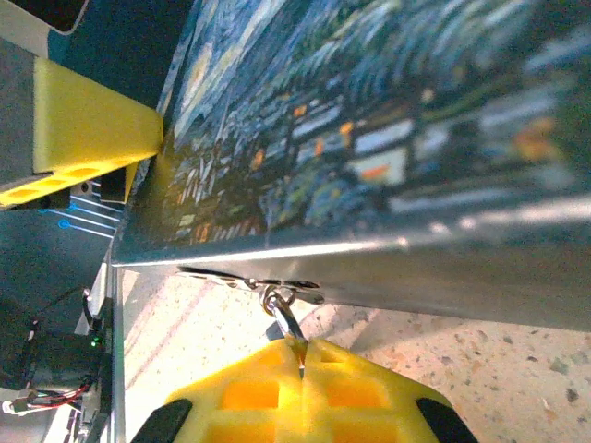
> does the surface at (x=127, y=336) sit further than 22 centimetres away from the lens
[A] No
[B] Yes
[B]
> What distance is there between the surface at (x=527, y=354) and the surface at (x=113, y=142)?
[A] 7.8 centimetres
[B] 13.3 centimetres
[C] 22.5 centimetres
[B]
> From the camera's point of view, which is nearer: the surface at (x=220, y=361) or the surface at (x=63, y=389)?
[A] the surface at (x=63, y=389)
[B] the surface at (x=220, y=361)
[B]
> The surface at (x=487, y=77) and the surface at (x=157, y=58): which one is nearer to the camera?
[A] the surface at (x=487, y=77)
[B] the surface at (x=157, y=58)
[A]
